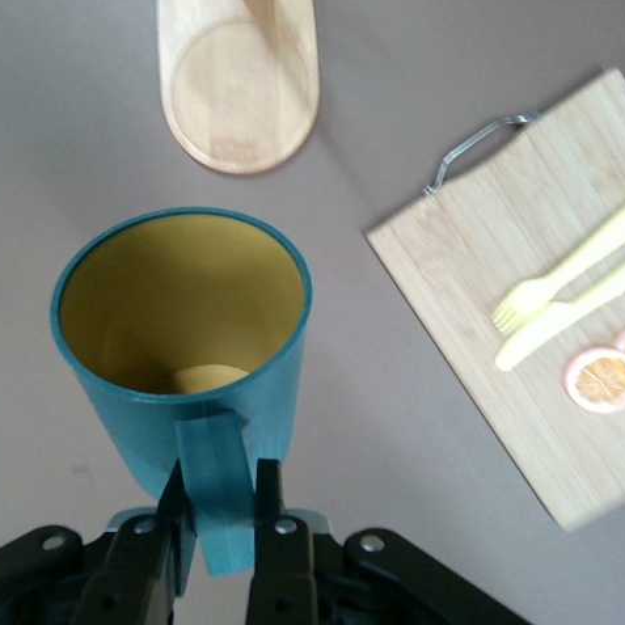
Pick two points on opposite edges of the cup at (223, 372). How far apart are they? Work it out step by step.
Real size ~ 7.0 cm
Edges: (111, 437), (304, 326)
Size in pixels = sqrt((304 - 111)**2 + (437 - 326)**2) = 223 px
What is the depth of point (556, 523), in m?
0.486
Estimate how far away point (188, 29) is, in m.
0.435
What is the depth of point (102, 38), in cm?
45.1
